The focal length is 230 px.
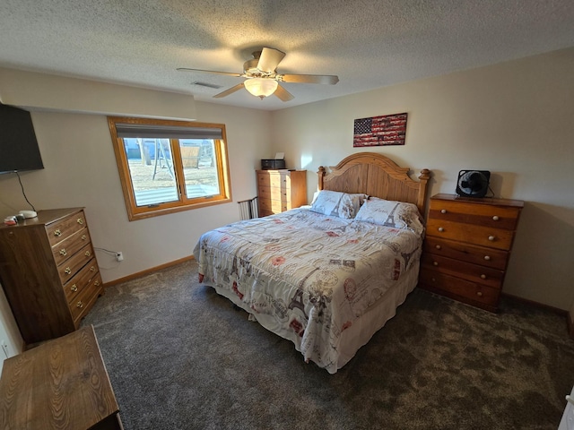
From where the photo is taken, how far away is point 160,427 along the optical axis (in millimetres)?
1346

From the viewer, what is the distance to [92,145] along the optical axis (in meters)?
2.64

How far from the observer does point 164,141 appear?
128 inches

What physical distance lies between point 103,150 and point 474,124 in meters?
4.08

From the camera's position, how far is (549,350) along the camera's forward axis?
1.77 metres

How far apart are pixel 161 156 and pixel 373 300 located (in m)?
3.20

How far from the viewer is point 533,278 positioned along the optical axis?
227cm

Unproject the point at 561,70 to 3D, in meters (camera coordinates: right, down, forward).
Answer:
(2.28, -1.20, 1.92)

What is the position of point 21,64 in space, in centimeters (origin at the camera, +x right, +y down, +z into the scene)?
(-218, -124, 191)

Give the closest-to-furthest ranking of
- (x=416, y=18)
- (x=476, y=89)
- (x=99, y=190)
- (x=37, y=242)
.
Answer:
(x=416, y=18) → (x=37, y=242) → (x=476, y=89) → (x=99, y=190)

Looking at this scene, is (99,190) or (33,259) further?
(99,190)

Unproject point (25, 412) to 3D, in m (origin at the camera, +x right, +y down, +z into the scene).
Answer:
(-1.00, 0.76, 0.89)

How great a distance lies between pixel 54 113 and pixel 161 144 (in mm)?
1074

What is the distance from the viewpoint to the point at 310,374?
1.64 m

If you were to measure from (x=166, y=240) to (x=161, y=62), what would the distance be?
2.25 m

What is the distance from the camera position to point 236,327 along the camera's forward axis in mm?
2129

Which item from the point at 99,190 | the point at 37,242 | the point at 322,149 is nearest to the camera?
the point at 37,242

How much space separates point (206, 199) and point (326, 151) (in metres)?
2.08

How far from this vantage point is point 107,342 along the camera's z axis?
6.57 ft

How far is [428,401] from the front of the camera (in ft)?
4.69

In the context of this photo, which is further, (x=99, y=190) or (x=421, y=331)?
(x=99, y=190)

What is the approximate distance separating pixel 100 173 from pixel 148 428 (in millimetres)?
2608

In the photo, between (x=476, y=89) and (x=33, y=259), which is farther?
(x=476, y=89)
